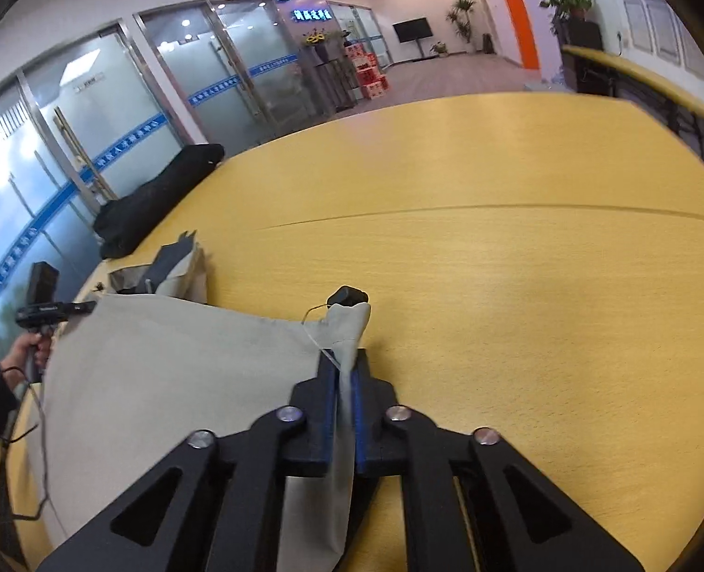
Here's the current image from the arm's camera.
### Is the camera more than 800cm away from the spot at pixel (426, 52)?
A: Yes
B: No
B

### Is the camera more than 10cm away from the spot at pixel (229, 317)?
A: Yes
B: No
A

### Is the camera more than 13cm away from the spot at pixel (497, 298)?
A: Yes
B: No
A

